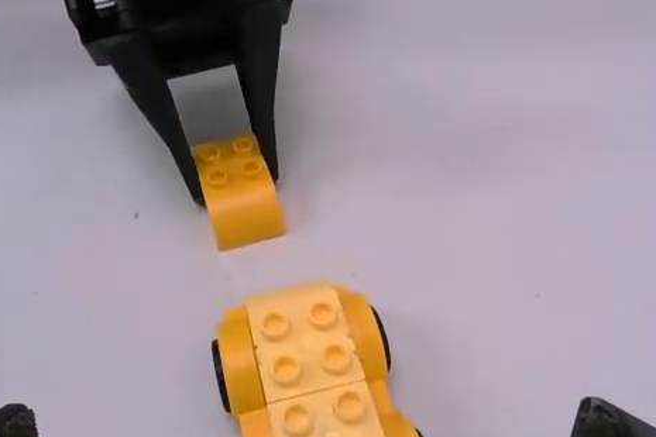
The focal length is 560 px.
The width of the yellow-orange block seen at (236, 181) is 3.1 cm.
